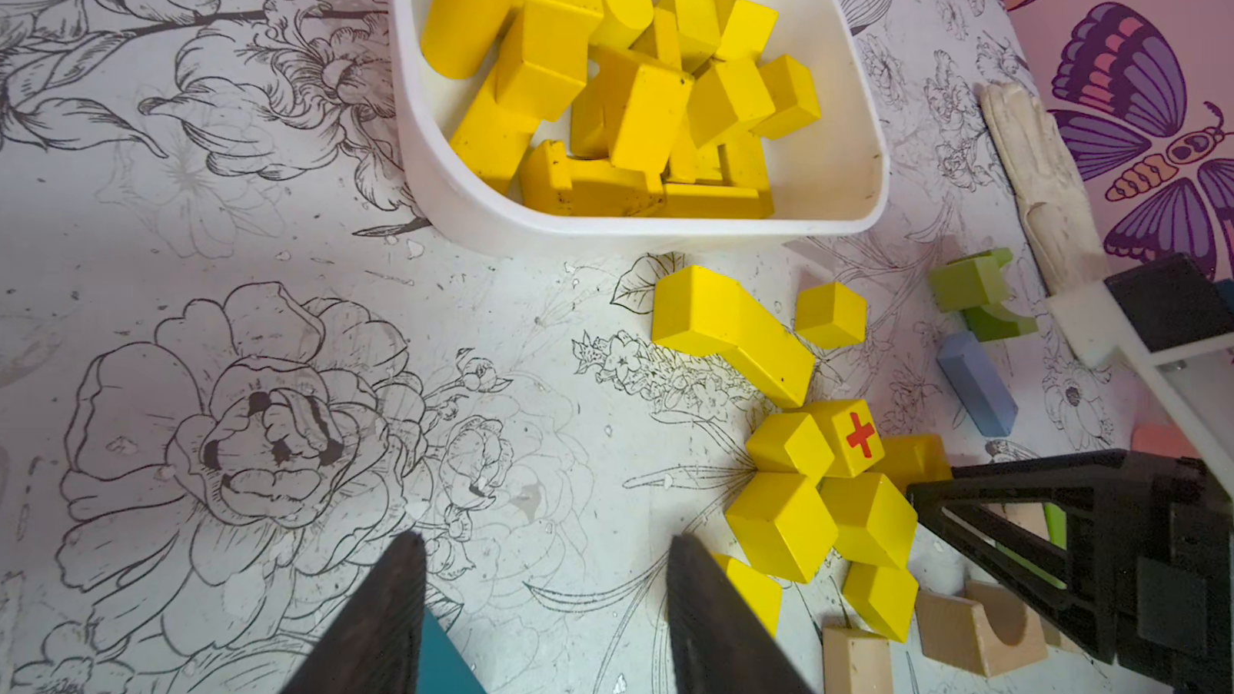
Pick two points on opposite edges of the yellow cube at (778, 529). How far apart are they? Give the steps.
Actual size ≈ 4.1 cm
Opposite edges: (742, 548), (825, 506)
Size in pixels = √((825 - 742)² + (548 - 506)²) = 93 px
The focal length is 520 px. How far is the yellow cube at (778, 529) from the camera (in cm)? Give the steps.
Depth = focal length × actual size / size in pixels = 520 × 4.1 / 93 = 22.9 cm
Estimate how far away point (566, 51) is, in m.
0.21
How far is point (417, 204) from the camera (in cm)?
21.7
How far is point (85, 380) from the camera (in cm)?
15.7
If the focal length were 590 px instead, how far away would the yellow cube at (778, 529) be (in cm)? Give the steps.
Depth = focal length × actual size / size in pixels = 590 × 4.1 / 93 = 26.0 cm
